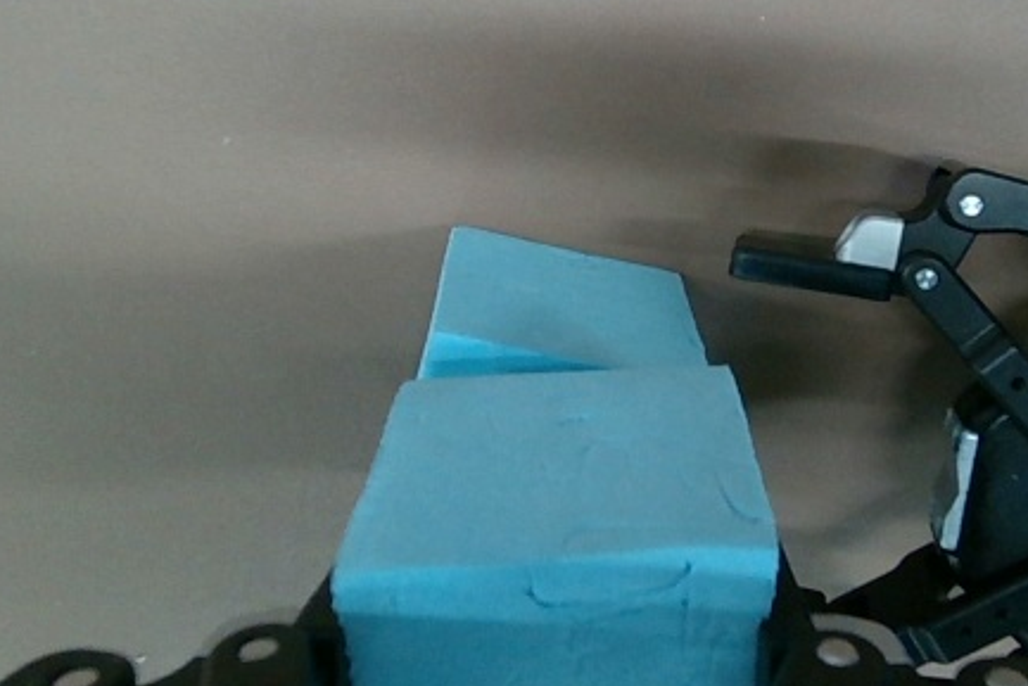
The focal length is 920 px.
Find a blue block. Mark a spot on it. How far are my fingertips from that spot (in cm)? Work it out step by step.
Where the fingertips would meet: at (569, 564), depth ~ 16.4 cm
Blue block: at (559, 563), depth ~ 12.6 cm
Forward = object depth - fingertip depth = 12.6 - 16.4 = -3.8 cm
Right of the fingertips ~ 0.1 cm
Down from the fingertips ~ -1.5 cm
Straight-line distance = sqrt(forward**2 + right**2 + down**2) = sqrt((-3.8)**2 + 0.1**2 + (-1.5)**2) = 4.1 cm
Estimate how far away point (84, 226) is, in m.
0.232
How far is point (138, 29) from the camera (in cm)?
21.6
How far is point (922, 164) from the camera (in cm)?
24.8
